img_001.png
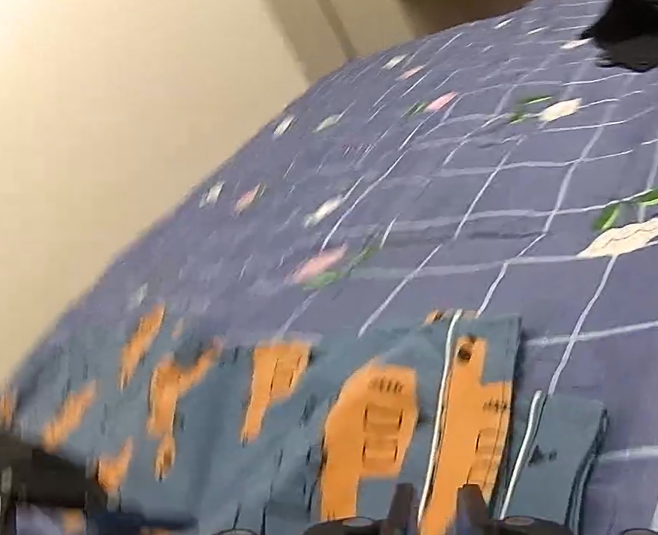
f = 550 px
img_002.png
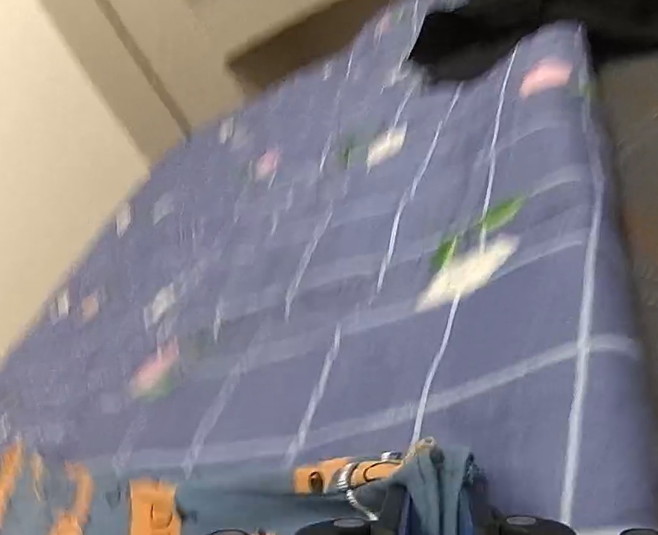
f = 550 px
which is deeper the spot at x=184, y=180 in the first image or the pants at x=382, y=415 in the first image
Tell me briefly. Looks like the spot at x=184, y=180 in the first image.
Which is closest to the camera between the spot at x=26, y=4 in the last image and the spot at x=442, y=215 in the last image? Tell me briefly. Going with the spot at x=442, y=215 in the last image.
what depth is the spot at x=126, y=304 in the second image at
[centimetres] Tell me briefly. I'd estimate 57.9 centimetres.
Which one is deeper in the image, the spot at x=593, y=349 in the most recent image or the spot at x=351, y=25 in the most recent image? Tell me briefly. The spot at x=351, y=25 in the most recent image, I'd say.
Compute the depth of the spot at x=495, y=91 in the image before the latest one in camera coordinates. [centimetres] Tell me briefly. 59.6 centimetres, roughly.
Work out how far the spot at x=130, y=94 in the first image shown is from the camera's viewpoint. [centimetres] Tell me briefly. 170.2 centimetres, roughly.
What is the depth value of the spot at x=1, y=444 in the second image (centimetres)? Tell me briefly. Estimated at 50.9 centimetres.
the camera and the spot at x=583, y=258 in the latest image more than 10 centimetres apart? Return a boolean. true
